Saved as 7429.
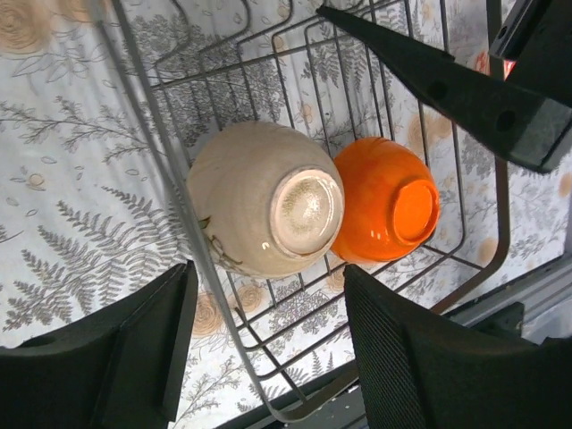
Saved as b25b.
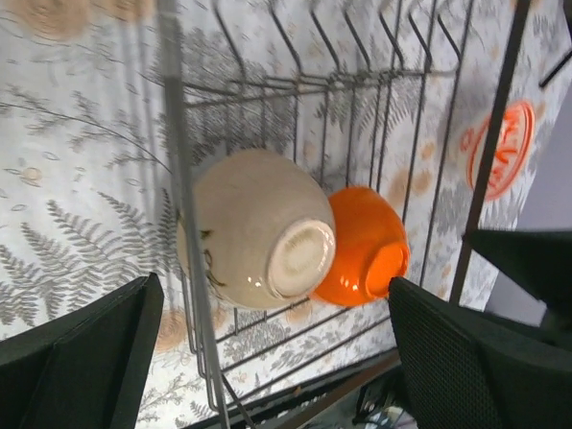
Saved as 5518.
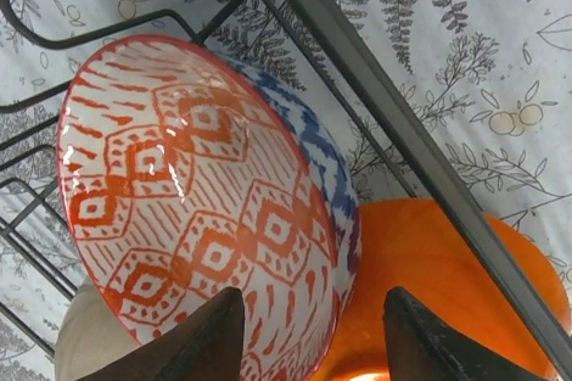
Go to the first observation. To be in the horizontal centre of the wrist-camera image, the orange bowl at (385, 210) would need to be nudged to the left.
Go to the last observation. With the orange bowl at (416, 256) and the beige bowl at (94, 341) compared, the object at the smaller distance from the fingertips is the orange bowl.
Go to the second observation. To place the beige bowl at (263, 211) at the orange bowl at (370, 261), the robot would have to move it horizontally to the right in the image.
